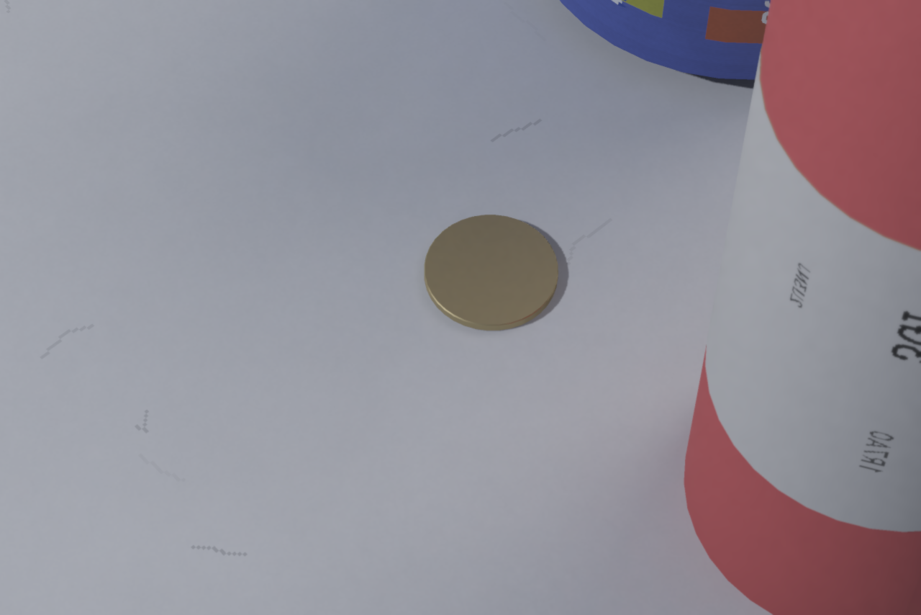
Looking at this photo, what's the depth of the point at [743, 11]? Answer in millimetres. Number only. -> 443
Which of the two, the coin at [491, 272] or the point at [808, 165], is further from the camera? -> coin at [491, 272]
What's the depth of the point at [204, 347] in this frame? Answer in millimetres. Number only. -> 432
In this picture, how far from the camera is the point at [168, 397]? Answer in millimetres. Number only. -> 426
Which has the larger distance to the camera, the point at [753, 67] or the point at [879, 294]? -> point at [753, 67]
